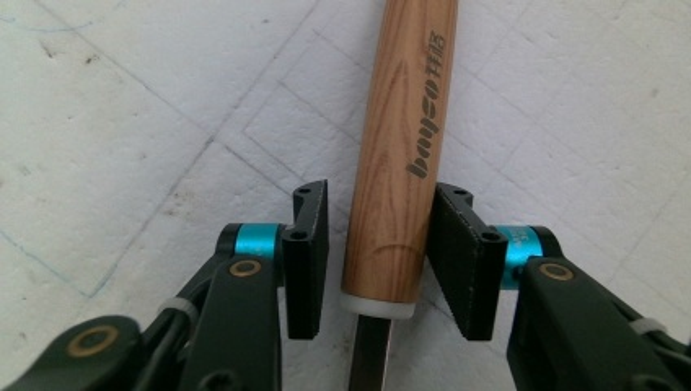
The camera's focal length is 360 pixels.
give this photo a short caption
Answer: gripper jaws around a wood-look handle
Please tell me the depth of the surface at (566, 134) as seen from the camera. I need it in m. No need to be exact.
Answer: around 0.11 meters
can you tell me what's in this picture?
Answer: a black robot gripper with blue cylindrical parts has its two jaws on either side of a wood-look handle with a flat metal shaft, over a scuffed white surface with faint lines.
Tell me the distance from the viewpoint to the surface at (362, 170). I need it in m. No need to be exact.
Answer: around 0.09 meters
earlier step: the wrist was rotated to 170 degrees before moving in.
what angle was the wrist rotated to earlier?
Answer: 170 degrees
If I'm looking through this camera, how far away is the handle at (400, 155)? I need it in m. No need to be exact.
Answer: around 0.09 meters
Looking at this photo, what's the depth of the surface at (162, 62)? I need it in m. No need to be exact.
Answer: around 0.11 meters
